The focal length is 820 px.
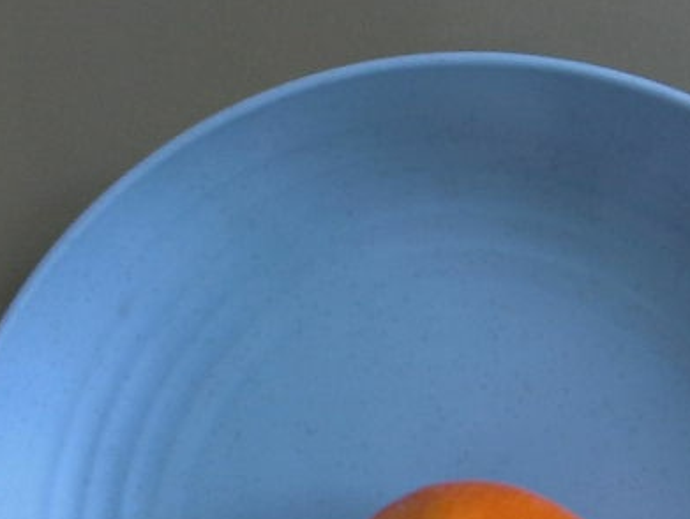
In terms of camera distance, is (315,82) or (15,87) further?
(15,87)

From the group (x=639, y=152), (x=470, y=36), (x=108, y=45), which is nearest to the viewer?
(x=639, y=152)

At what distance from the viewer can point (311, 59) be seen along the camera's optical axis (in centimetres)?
20.2

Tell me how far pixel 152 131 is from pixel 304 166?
50 millimetres

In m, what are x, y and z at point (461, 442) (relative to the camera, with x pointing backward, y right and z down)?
(-0.187, 0.027, 0.042)

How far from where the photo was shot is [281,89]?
17.1 centimetres

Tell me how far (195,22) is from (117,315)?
0.077m

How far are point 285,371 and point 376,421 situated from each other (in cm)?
2.5

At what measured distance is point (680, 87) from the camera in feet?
0.595

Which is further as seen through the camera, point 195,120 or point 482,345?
point 195,120

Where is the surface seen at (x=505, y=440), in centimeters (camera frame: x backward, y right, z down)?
(-18.5, 3.6, 4.1)

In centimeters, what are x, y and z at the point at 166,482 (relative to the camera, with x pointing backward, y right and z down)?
(-20.0, -4.2, 5.3)

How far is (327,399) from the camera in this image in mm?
196

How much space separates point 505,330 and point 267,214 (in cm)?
6.1

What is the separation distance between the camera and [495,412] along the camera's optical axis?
18.6cm

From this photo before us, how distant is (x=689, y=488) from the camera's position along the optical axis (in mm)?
176

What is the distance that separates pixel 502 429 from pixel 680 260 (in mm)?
55

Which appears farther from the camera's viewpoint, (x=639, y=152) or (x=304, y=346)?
(x=304, y=346)

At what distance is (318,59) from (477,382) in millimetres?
88

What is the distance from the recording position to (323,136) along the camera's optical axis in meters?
0.179

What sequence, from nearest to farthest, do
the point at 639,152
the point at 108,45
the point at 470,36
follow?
the point at 639,152 < the point at 470,36 < the point at 108,45

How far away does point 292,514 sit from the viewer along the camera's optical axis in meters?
0.197

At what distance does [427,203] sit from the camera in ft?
0.615
